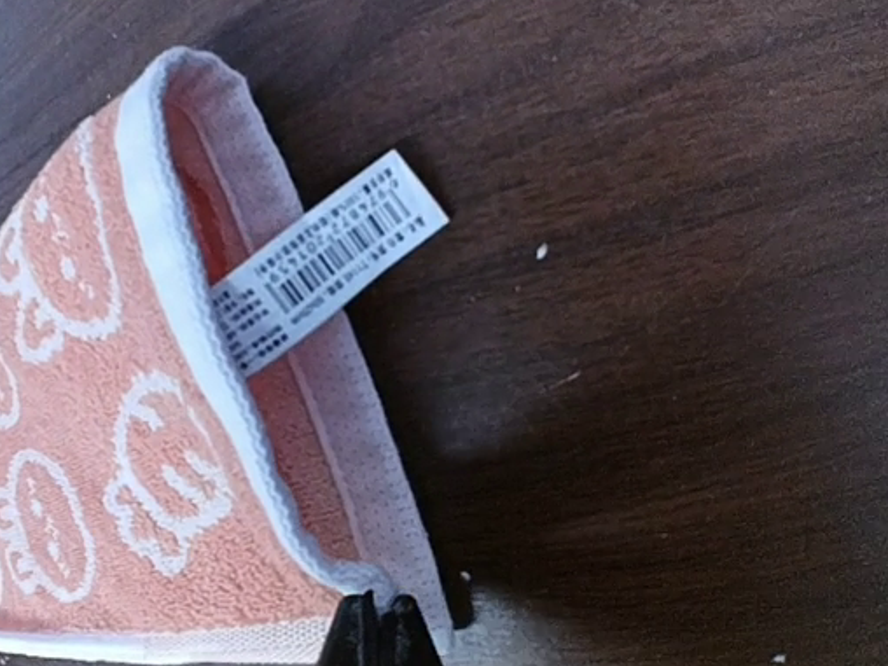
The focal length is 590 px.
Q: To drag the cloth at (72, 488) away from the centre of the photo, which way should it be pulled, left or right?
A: left
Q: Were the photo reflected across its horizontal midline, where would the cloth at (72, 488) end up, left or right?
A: left
